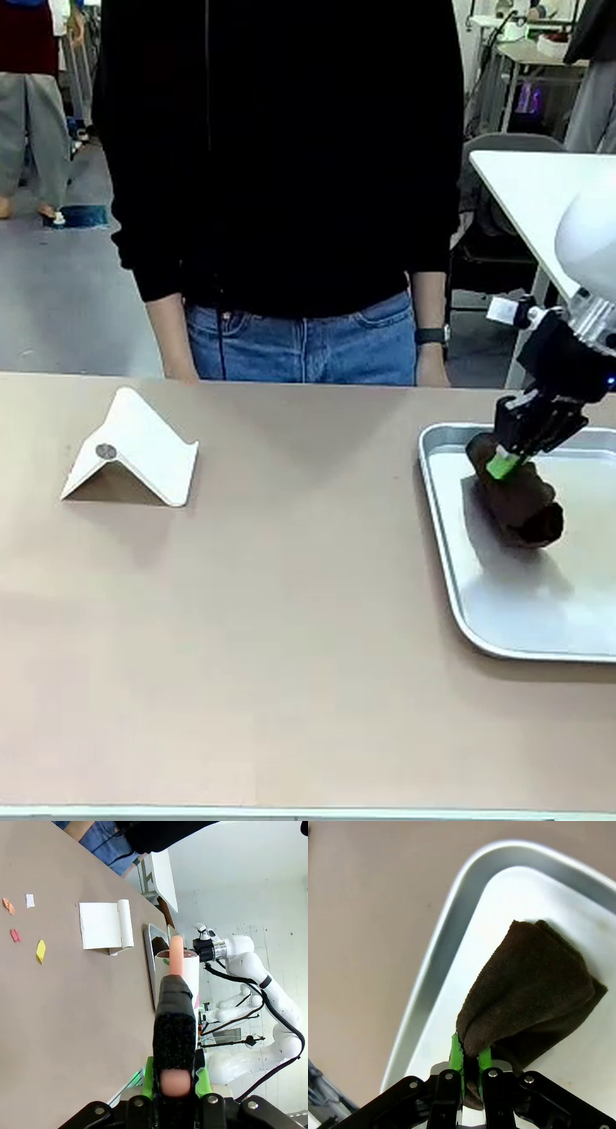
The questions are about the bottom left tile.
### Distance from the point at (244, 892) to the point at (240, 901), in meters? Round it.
Approximately 0.16 meters.

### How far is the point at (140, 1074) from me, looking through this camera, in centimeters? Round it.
Approximately 74 centimeters.

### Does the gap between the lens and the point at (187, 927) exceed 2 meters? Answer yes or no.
yes

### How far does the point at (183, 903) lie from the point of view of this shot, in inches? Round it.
Approximately 160 inches.

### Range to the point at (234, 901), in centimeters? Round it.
Close to 379 centimeters.

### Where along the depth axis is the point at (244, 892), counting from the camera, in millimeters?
It's 3724 millimeters away.

